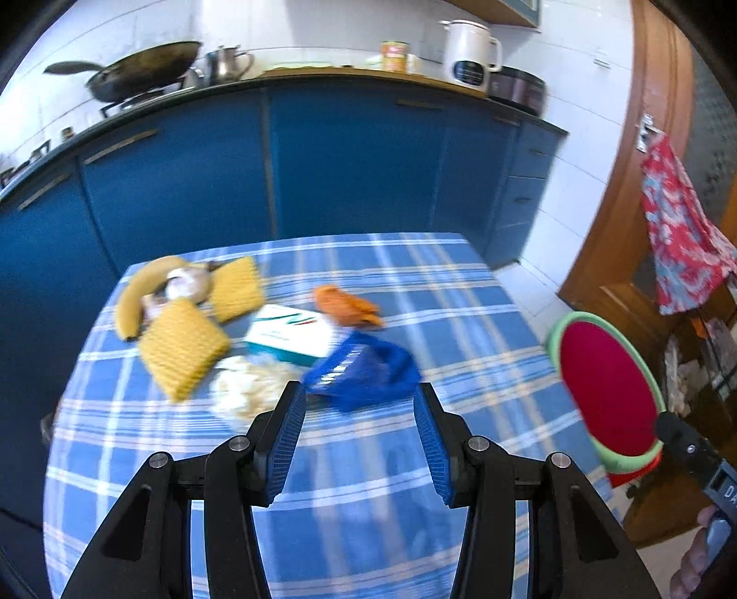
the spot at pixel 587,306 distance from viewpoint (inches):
41.9
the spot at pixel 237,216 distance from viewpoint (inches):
20.8
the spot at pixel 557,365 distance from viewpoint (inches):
10.6
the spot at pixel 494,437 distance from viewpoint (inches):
7.9
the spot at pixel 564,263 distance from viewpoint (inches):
44.7
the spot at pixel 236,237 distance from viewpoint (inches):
21.9
